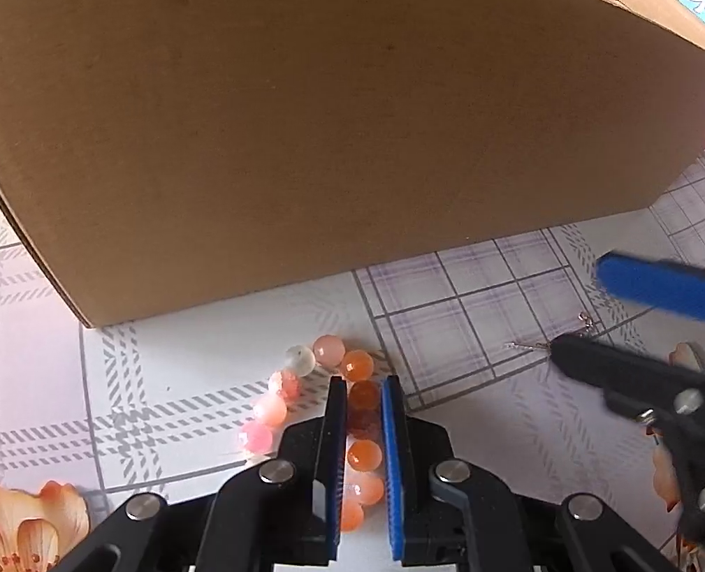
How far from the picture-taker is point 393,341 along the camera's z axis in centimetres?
14.3

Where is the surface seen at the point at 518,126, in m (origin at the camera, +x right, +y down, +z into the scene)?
(0.045, -0.044, 0.105)

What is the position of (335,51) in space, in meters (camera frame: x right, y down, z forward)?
(-0.003, -0.042, 0.068)

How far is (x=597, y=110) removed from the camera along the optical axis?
0.108m

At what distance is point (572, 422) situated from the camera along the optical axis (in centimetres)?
13.8

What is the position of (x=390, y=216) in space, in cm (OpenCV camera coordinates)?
(1.1, -2.1, 12.7)

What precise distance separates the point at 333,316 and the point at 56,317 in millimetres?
98

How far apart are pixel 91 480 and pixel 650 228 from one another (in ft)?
0.944

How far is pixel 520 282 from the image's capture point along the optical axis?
165 millimetres

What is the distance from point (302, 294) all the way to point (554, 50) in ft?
0.351

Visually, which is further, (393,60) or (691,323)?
(691,323)

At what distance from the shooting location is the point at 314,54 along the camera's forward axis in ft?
0.221

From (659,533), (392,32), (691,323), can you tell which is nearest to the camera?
(392,32)

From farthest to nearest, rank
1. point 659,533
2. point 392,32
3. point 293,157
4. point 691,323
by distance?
point 691,323
point 659,533
point 293,157
point 392,32

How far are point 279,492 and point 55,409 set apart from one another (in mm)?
87

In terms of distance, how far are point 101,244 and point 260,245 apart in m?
0.044

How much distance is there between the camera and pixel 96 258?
0.094 m

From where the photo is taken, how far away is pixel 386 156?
100 mm

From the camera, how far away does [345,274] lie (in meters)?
0.152

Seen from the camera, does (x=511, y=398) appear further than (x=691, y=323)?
No

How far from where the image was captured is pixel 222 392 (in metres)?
0.123

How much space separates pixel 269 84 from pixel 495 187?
3.45 inches
